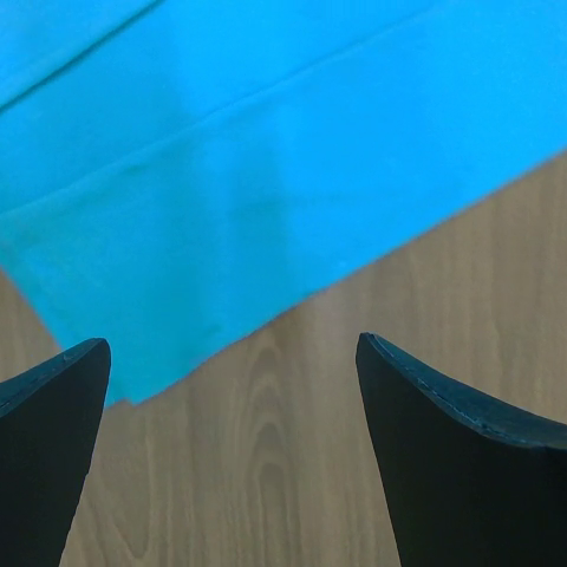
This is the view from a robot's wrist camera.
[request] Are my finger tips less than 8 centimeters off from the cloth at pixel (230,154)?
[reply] No.
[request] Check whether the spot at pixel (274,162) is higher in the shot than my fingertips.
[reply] Yes.
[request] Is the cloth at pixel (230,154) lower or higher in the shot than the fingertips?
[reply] Higher.
